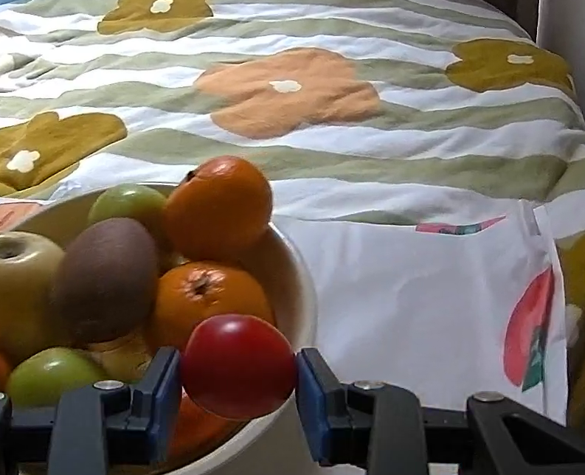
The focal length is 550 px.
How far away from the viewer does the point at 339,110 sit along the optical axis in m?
0.793

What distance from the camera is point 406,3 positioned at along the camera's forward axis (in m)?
1.066

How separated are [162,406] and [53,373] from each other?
123 millimetres

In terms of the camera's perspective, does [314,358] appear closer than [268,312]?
Yes

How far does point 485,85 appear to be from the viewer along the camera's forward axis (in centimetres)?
82.4

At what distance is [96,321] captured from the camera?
0.725ft

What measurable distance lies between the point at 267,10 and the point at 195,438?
999 mm

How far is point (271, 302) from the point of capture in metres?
0.276

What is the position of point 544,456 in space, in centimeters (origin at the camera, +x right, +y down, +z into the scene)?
(4.3, 3.6, 8.0)

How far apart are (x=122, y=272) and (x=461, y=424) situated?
0.171 metres

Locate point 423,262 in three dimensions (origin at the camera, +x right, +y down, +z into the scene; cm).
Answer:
(7.9, 1.5, 32.4)

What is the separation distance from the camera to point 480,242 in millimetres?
326

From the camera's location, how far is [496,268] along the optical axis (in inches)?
12.00

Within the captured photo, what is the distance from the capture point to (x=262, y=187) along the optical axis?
0.879 ft

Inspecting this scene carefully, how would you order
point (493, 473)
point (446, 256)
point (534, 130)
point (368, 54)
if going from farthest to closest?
point (368, 54)
point (534, 130)
point (446, 256)
point (493, 473)

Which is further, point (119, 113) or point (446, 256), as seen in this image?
point (119, 113)

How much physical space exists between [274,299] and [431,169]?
46.3 centimetres

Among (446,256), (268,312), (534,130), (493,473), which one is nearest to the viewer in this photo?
(493,473)

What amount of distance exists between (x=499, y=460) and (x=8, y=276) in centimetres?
23.0

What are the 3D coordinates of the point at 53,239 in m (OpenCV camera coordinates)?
(-0.146, 0.001, 0.314)

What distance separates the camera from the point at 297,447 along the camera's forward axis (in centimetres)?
24.1

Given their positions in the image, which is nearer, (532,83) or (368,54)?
(532,83)

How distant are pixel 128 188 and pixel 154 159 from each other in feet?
1.380
